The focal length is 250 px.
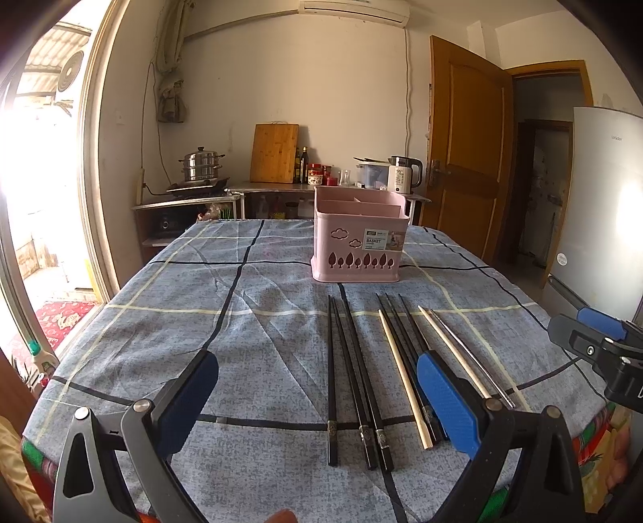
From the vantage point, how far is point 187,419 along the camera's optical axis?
0.227 feet

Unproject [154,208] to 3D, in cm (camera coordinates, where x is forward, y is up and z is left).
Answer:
(133.2, 48.5, 109.3)

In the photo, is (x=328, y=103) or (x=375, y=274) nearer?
(x=375, y=274)

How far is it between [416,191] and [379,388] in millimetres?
1530

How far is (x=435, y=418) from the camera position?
0.175 m

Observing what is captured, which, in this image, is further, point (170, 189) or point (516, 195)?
point (516, 195)

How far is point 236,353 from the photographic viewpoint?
23.8 centimetres

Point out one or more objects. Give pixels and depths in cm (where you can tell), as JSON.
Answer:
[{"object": "blue checked tablecloth", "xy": [201, 322], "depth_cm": 28.0}, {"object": "white fridge", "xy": [603, 201]}, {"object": "steamer pot", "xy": [201, 165], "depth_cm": 127.6}, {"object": "pink divided utensil basket", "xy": [358, 246], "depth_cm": 37.5}]

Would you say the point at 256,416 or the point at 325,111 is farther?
the point at 325,111

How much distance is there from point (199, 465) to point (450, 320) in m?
0.332

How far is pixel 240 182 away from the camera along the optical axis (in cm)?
163.3

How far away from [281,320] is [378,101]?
6.042 ft

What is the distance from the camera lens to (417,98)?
1.403m

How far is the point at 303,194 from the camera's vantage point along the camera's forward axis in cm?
161.9

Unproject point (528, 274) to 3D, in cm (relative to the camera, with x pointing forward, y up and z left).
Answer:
(232.8, 9.4, -270.6)

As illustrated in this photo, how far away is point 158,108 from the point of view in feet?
3.724

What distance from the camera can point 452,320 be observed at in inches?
11.90

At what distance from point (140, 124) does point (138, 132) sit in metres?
0.058
